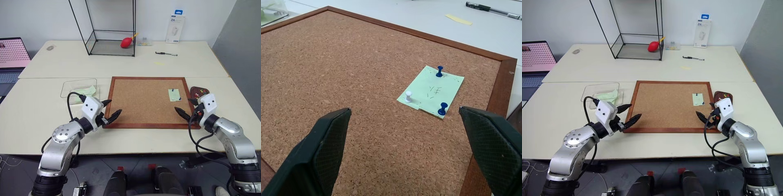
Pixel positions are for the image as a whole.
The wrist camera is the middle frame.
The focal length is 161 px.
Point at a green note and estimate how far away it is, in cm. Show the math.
Pixel: (431, 90)
Edge pixels: (412, 81), (453, 99)
Size in pixels = √((453 - 412)² + (99 - 81)²) = 45 px
Physical size ≈ 5.1 cm
Depth = focal length · physical size / size in pixels = 161 · 5.1 / 45 = 18.2 cm
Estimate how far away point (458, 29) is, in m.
0.295
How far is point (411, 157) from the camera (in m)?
0.128
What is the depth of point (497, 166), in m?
0.068
